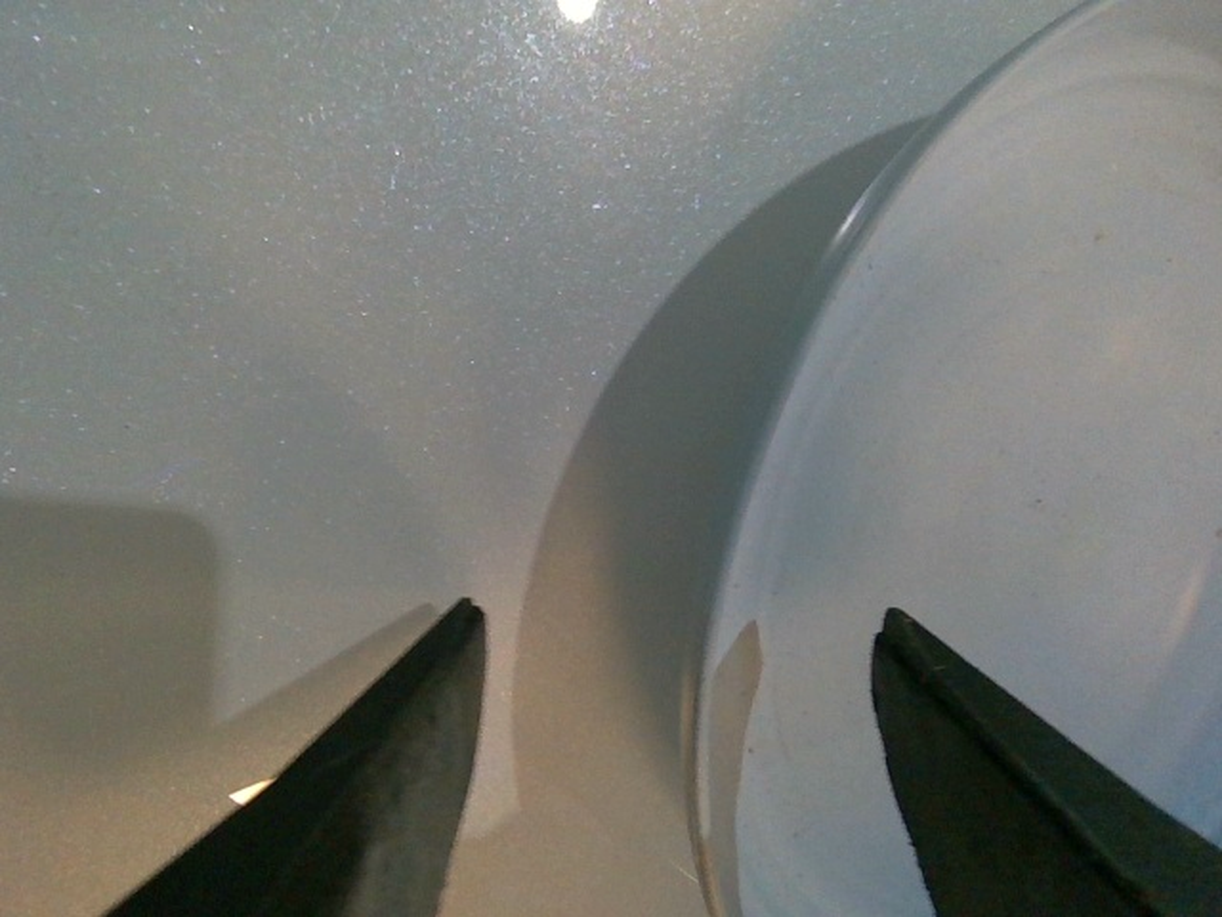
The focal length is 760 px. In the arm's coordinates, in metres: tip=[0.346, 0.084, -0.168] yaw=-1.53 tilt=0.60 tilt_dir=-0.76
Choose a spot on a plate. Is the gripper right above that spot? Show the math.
Plate: at (990, 459)
Spot straight below the gripper: (618, 596)
Gap right in the image: about 0.067 m
Gap up in the image: about 0.021 m
Image right, in the arm's axes = (cos(yaw), sin(yaw)) = (cos(-1.53), sin(-1.53)) = (0.041, -0.999)
Image up, in the arm's axes = (-sin(yaw), cos(yaw)) = (0.999, 0.041)
Move = gap right * image right + gap up * image up = 0.067 * (0.041, -0.999) + 0.021 * (0.999, 0.041) = (0.024, -0.066) m
Target = tip + move = (0.346, 0.084) + (0.024, -0.066) = (0.370, 0.018) m
Distance to move = sqrt(0.024^2 + (-0.066)^2) = 0.070 m
Lined up (within 0.02 m)? 0.070 >= 0.02, so no
